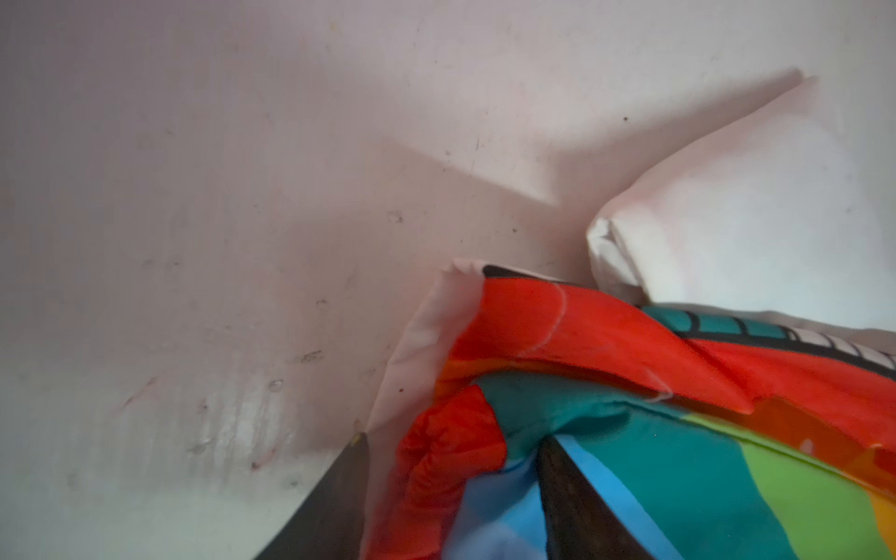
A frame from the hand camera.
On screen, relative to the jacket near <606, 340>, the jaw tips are lower.
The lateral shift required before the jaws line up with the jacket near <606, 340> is 4 cm right.
